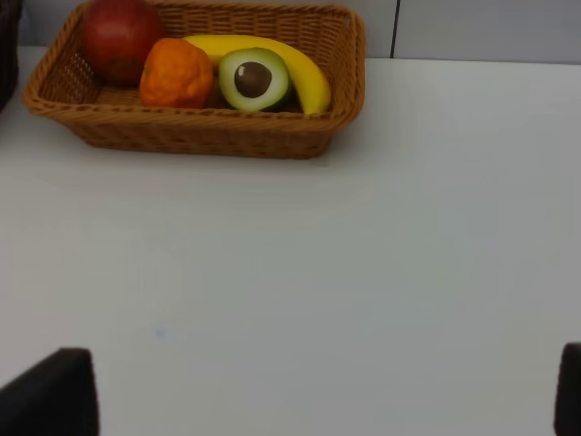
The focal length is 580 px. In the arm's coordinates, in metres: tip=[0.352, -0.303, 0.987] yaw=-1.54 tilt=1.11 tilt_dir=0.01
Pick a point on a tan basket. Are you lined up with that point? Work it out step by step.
Tan basket: pixel (102, 113)
Spot straight below the gripper: below the image
Error right in the image ≈ -0.169 m
Error up in the image ≈ 0.340 m
Image right, in the arm's axes = (cos(yaw), sin(yaw)) = (cos(-1.54), sin(-1.54)) = (0.031, -1.000)
Image up, in the arm's axes = (-sin(yaw), cos(yaw)) = (1.000, 0.031)
Move = error right × image right + error up × image up = -0.169 × (0.031, -1.000) + 0.340 × (1.000, 0.031) = (0.335, 0.180) m
Goal = tip + move = (0.352, -0.303) + (0.335, 0.180) = (0.687, -0.123) m
Distance to move = √(0.335² + 0.180²) = 0.380 m
Lined up (within 0.02 m)? 0.380 ≥ 0.02, so no
